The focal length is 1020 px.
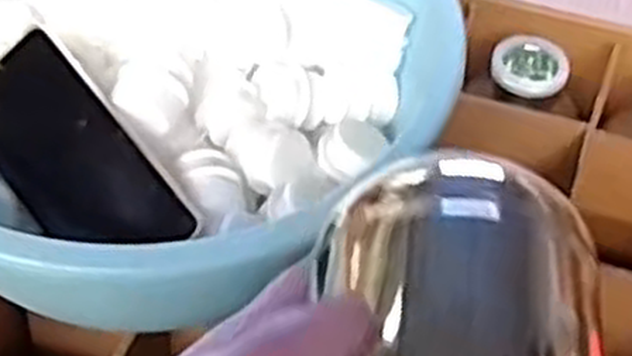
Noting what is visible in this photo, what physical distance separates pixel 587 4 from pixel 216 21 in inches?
13.85

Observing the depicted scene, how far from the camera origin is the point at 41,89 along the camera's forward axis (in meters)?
0.57

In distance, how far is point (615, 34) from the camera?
2.646 feet

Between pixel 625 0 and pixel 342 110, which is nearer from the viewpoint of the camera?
pixel 342 110

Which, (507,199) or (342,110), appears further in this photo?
(342,110)

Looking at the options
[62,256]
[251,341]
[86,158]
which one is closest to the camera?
[251,341]

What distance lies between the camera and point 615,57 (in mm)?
791

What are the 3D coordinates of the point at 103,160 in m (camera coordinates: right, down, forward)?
(-0.118, -0.010, 0.563)

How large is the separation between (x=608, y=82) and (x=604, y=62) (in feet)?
0.07

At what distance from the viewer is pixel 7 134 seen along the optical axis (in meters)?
0.57

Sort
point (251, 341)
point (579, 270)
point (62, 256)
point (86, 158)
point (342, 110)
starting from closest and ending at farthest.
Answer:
point (251, 341) < point (579, 270) < point (62, 256) < point (86, 158) < point (342, 110)

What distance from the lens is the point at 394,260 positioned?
0.38m

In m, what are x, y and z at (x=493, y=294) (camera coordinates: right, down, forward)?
(0.064, 0.042, 0.369)

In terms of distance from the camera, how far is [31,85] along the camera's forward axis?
577 millimetres

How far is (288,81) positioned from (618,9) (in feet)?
1.15

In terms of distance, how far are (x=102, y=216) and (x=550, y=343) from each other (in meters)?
0.28

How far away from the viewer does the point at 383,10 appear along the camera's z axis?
0.67 metres

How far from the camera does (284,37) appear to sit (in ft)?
2.15

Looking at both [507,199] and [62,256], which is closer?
[507,199]

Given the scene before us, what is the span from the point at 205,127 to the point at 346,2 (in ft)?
0.43

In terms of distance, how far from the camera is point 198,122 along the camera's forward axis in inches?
24.56

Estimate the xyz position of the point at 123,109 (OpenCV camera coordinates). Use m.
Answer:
(-0.110, -0.039, 0.579)

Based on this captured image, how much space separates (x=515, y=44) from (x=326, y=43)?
188 mm
